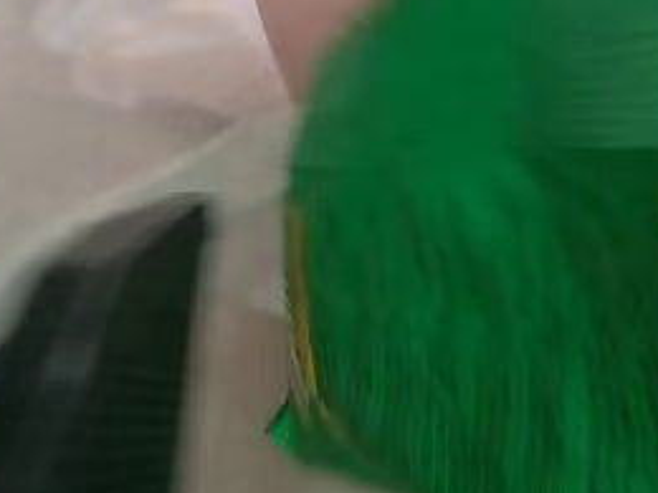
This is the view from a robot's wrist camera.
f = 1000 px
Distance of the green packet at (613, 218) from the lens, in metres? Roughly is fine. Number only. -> 0.07
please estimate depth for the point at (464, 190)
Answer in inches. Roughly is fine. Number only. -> 3
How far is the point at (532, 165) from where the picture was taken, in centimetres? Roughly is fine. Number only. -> 8
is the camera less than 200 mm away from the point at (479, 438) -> Yes
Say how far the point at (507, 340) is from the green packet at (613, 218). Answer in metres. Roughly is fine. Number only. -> 0.02
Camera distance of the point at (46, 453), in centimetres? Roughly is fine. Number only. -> 7
